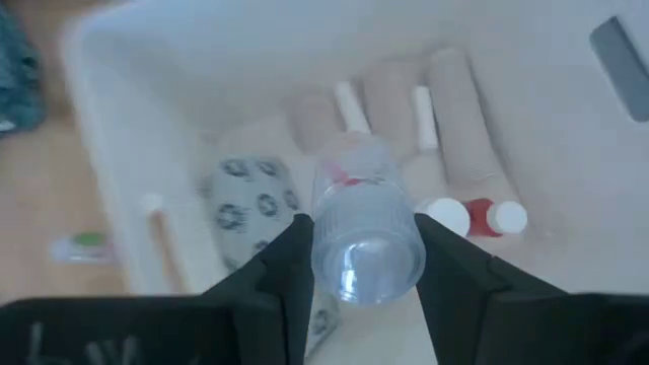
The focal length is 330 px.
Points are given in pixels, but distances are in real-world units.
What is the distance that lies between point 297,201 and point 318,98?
124mm

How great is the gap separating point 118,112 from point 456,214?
0.883 ft

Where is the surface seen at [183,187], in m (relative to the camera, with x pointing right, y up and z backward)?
(-0.111, -0.003, -0.261)

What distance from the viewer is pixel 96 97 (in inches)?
7.28

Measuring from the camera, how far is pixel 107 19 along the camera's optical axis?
7.99 inches

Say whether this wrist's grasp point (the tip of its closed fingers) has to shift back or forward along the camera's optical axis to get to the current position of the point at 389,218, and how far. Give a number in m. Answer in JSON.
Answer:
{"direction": "back", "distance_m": 0.022}

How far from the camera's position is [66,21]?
42.5 centimetres

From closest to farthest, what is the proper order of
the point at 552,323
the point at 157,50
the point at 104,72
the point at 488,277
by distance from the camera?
the point at 552,323, the point at 488,277, the point at 104,72, the point at 157,50

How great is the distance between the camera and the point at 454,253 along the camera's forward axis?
0.079m

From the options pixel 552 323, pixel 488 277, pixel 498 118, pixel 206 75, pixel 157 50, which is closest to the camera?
pixel 552 323

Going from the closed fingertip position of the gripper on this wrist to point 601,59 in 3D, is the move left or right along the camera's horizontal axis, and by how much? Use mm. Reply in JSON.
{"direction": "right", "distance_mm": 210}

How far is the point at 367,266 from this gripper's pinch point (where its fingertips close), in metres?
0.024

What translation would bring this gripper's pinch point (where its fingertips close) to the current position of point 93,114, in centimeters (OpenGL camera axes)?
(-13.3, 5.5, -6.6)

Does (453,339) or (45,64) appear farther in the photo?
(45,64)

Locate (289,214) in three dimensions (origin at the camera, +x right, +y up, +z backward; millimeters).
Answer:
(-32, -30, -312)

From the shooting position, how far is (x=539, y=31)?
301mm

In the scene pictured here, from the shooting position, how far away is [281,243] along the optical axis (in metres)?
0.084

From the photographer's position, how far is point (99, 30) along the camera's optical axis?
202 millimetres

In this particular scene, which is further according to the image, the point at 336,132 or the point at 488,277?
the point at 336,132

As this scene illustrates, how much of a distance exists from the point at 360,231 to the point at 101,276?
1.335 feet

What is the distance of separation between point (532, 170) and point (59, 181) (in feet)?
1.798

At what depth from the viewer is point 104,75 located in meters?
0.202

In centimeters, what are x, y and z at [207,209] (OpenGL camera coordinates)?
(-10.1, -2.3, -28.7)

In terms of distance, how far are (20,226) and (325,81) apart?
0.395 m

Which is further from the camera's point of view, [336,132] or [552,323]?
[336,132]

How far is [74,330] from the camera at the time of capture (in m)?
0.035

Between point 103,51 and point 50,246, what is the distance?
0.295m
